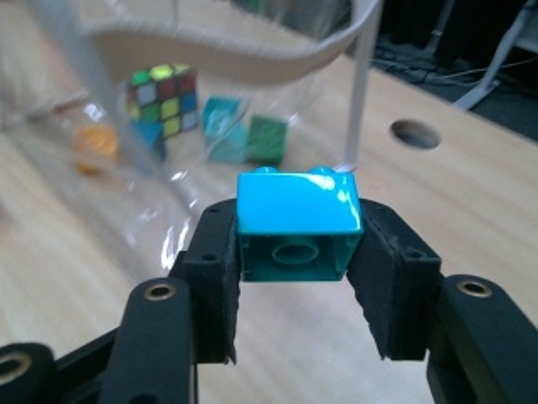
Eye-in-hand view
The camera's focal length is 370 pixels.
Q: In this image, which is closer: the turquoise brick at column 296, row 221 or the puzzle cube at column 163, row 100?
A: turquoise brick
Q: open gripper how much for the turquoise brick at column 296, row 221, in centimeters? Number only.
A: 3
